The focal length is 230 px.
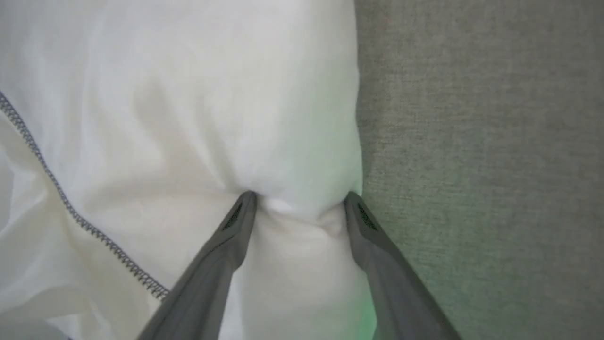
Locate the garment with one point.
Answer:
[188,95]

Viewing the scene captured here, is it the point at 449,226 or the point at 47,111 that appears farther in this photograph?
the point at 47,111

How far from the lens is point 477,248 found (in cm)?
8.6

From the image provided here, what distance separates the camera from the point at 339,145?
0.297 feet

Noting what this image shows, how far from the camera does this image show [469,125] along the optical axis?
89mm

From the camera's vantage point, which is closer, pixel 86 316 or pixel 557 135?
pixel 557 135

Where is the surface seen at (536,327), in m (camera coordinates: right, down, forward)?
(0.088, 0.059, 0.080)

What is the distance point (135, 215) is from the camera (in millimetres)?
116

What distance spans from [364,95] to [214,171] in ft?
0.24

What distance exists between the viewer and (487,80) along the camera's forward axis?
8.8 cm

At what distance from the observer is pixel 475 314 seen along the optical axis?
85mm

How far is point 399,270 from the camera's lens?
0.07 meters

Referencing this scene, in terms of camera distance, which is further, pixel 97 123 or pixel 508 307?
pixel 97 123

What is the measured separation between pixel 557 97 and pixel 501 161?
1.27 inches

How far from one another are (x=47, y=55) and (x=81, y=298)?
5.96 inches

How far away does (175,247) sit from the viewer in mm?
113

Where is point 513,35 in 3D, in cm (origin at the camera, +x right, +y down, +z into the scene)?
(8.5, -5.2, 8.8)
